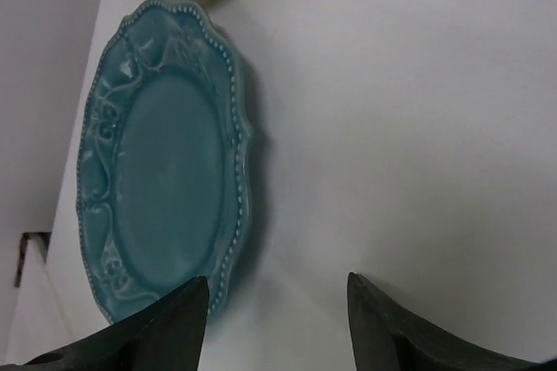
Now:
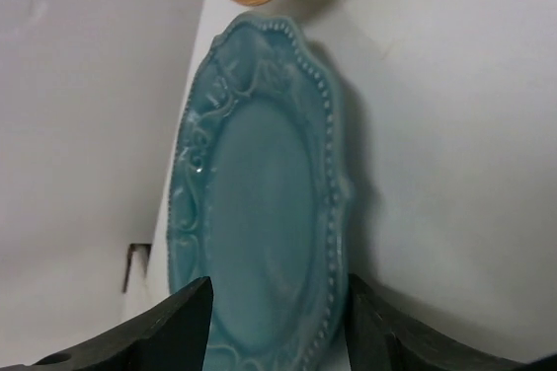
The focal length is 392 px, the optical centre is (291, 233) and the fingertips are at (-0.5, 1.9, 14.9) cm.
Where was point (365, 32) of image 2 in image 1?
[256, 19]
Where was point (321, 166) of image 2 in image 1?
[227, 116]
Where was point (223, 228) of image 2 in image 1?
[139, 192]
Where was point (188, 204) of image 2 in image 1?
[98, 174]
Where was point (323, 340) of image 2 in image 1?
[233, 256]
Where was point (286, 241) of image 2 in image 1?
[202, 189]
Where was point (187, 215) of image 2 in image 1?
[98, 184]
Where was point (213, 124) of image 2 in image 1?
[124, 98]
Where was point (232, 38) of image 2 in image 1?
[142, 19]
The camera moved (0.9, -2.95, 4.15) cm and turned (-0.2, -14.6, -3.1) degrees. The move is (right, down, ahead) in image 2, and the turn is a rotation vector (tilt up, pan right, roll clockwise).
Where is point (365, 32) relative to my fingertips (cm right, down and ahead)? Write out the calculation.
Match in image 1: (256, 19)
Lens distortion: small
Corrected for the turn = (256, 19) rotated by (0.2, 14.6, 3.1) degrees = (369, 15)
Shift in y = 15 - 32 = -17 px
Pixels from centre = 15 - 233 = -218 px
Depth = (focal length × move down - pixels from centre × move ahead) / shift = (392 × (-2.95) - (-218) × 4.15) / (-17) = (-1156.4 - (-904.7)) / (-17) = -251.7 / (-17) = 14.8 cm
Right of the camera = (x - centre x) × depth / focal length = (365 - 291) × 14.8 / 392 = 2.8 cm
Down from the camera = (y - centre y) × depth / focal length = (32 - 233) × 14.8 / 392 = -7.6 cm
From the fingertips = (right, down, depth) - fingertips = (2.8, -7.6, 14.8) - (-0.5, 1.9, 14.9) = (3.3, -9.5, -0.1) cm
Between the fingers? no
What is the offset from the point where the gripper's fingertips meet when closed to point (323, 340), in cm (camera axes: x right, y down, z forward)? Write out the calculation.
Match in image 1: (233, 256)
Lens distortion: small
Corrected for the turn = (233, 256) rotated by (0.2, 14.6, 3.1) degrees = (332, 254)
Shift in y = 254 - 340 = -86 px
Pixels from centre = 254 - 233 = 21 px
Depth = (focal length × move down - pixels from centre × move ahead) / shift = (392 × (-2.95) - 21 × 4.15) / (-86) = (-1156.4 - 87.15) / (-86) = -1243.55 / (-86) = 14.5 cm
Right of the camera = (x - centre x) × depth / focal length = (323 - 291) × 14.5 / 392 = 1.2 cm
Down from the camera = (y - centre y) × depth / focal length = (340 - 233) × 14.5 / 392 = 4.0 cm
From the fingertips = (right, down, depth) - fingertips = (1.2, 4.0, 14.5) - (-0.5, 1.9, 14.9) = (1.7, 2.1, -0.4) cm
Between the fingers? maybe
